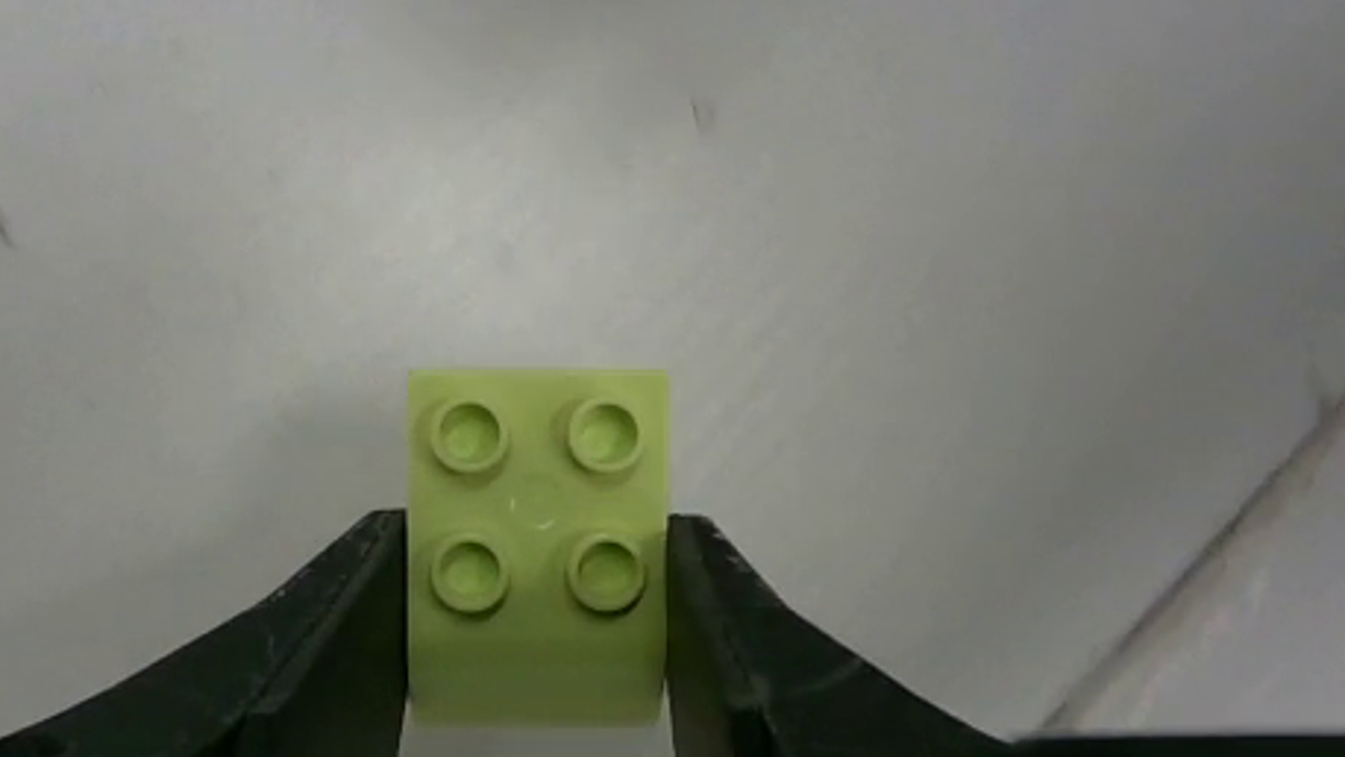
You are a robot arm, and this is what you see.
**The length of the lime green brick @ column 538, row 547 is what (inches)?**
Around 1.7 in long.

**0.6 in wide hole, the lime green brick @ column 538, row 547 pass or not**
No.

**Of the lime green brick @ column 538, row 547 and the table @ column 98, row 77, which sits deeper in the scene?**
Farther: the table

